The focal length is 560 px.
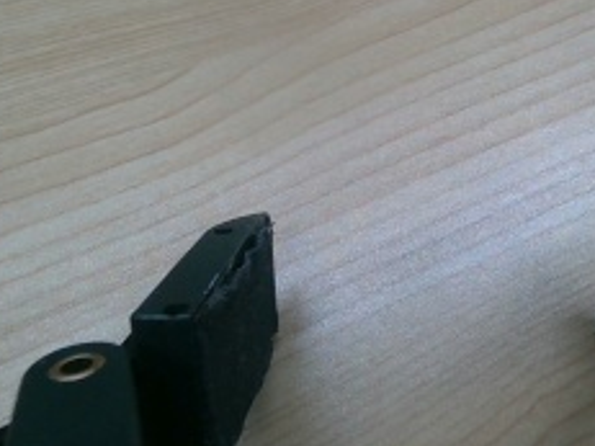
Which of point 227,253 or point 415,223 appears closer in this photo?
point 227,253

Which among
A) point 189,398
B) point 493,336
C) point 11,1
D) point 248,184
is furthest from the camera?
point 11,1

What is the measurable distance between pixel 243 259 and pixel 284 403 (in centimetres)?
3.4

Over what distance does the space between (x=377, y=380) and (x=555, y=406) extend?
1.28 inches

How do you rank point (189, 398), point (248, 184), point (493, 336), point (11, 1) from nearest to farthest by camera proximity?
point (189, 398), point (493, 336), point (248, 184), point (11, 1)

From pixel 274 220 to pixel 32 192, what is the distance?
5.5 cm

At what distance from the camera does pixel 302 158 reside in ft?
0.424

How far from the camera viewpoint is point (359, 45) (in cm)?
14.5

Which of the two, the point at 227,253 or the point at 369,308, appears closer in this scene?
the point at 227,253

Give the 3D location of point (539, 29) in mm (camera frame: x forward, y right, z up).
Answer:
(140, 64, 51)

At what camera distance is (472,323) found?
104 mm

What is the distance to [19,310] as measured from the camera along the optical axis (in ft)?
0.394

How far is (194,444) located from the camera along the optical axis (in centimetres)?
7.0

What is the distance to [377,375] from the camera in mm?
103

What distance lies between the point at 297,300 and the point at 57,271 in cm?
5.0

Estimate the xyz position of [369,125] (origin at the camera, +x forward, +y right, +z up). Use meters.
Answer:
(0.131, 0.017, 0.023)

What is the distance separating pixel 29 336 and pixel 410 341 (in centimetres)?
7.4

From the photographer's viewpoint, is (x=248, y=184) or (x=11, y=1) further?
(x=11, y=1)

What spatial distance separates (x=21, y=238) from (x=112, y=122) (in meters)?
0.034

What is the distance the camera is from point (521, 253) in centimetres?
11.0

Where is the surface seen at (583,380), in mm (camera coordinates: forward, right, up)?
(96, 52, -29)

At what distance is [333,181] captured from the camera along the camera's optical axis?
4.91 inches

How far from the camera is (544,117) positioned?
125 mm
